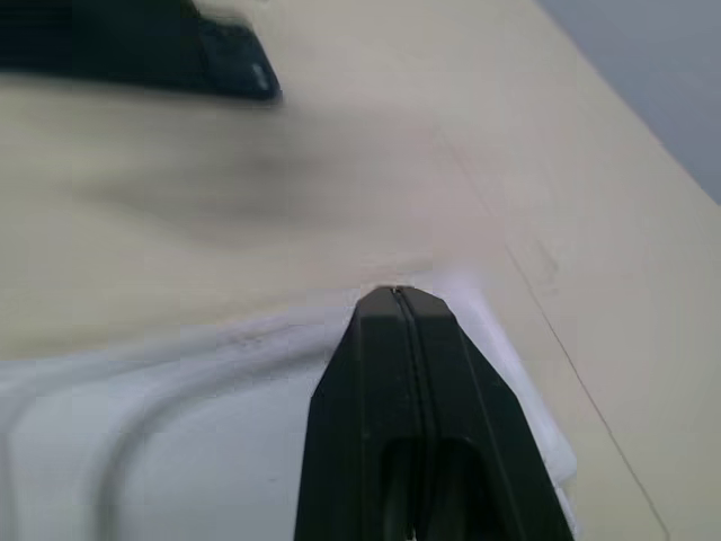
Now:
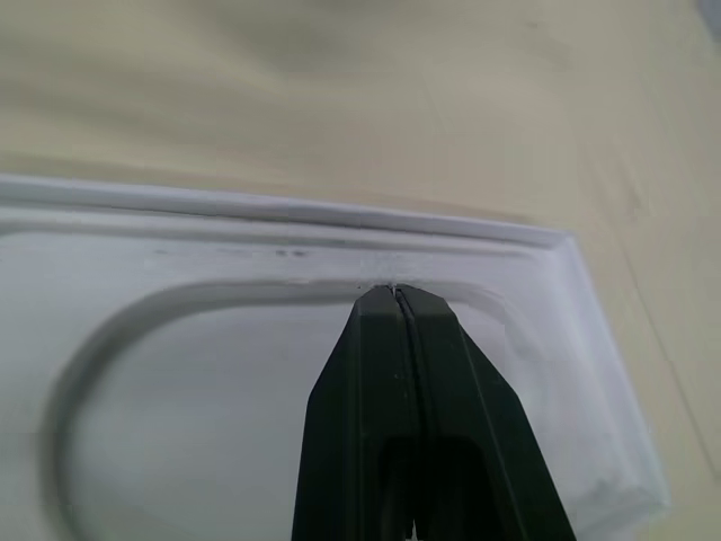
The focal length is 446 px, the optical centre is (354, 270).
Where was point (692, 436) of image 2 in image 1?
[638, 472]
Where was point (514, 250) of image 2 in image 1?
hidden
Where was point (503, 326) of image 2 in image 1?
hidden
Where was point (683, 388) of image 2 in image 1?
[626, 427]
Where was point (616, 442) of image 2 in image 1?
hidden
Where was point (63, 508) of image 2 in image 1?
out of view
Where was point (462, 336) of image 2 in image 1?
on the gripper
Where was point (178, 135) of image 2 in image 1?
[142, 292]
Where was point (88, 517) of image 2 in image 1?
out of view
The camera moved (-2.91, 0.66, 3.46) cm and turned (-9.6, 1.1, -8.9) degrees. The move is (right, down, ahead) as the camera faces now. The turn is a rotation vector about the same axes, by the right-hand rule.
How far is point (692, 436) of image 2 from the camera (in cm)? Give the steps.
Match in image 1: (638, 472)
Lens distortion: small
Without the rotation = (638, 472) rotated by (9.6, -1.1, 8.9) degrees = (582, 423)
Shift in x = 582 − 692 = -110 px
Pixels from centre = 582 − 354 = 228 px
Depth = (focal length × move right − pixels from centre × move ahead) / shift = (446 × (-2.91) − 228 × 3.46) / (-110) = (-1297.86 − 788.88) / (-110) = -2086.74 / (-110) = 19.0 cm
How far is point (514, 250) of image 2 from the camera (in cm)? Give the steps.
Match in image 1: hidden, so can't triangulate
Depth ≈ 15.2 cm
